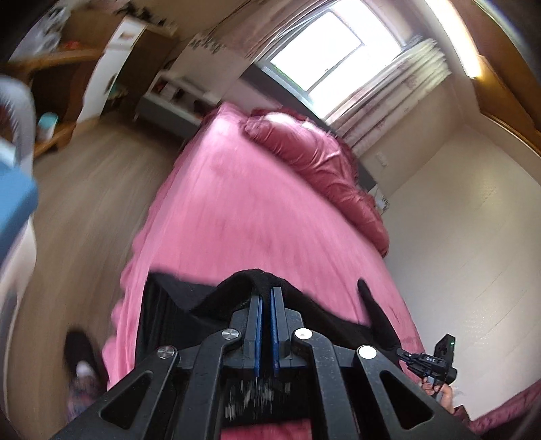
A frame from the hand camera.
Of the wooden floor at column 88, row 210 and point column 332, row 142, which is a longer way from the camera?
point column 332, row 142

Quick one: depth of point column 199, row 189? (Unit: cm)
46.8 cm

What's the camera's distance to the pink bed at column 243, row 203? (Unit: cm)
55.6 cm

